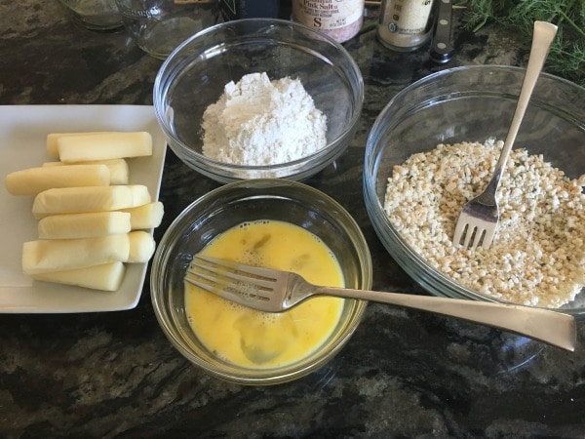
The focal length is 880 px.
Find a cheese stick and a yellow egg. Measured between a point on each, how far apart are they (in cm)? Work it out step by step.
Cheese stick: at (89, 199), depth ≈ 49.9 cm
Yellow egg: at (259, 326), depth ≈ 48.4 cm
Difference across the image ≈ 12.0 cm
Depth difference = 49.9 - 48.4 = 1.5 cm
Straight-line distance = sqrt(difference across the image^2 + depth difference^2) = sqrt(12.0^2 + 1.5^2) = 12.1 cm
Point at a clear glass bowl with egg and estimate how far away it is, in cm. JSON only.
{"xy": [232, 216], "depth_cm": 53.6}
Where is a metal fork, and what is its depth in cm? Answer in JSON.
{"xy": [299, 291], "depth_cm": 47.9}
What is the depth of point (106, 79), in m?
0.621
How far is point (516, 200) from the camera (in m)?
0.539
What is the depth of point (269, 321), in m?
0.486
